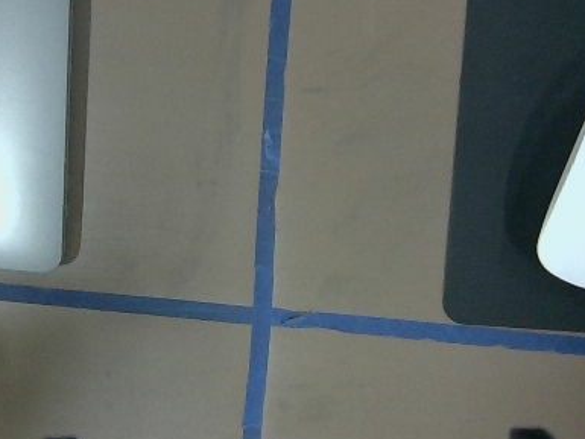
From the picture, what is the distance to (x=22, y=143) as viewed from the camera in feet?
1.166

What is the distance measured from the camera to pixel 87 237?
37.1 centimetres

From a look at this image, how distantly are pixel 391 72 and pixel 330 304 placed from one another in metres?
0.123

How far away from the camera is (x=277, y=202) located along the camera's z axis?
0.365 m

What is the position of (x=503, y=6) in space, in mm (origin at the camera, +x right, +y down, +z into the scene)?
(102, -103, 346)

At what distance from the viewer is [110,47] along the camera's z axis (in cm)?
35.4

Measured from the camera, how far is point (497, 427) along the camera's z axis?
382 millimetres

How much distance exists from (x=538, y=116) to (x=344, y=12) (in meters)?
0.108

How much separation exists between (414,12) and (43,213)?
21.4cm

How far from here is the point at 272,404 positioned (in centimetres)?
38.4

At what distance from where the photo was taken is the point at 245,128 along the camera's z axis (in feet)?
1.179

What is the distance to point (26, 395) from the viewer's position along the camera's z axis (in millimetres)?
388

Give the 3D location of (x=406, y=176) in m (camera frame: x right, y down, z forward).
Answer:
(0.057, -0.022, 0.361)

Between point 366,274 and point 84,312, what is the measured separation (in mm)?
153

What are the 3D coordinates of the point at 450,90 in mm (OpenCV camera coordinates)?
(78, -64, 354)

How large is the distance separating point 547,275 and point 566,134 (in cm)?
7.1

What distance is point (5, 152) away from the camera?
356 millimetres

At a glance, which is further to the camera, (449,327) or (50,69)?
(449,327)

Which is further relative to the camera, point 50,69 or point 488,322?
point 488,322

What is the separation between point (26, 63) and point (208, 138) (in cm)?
10.1
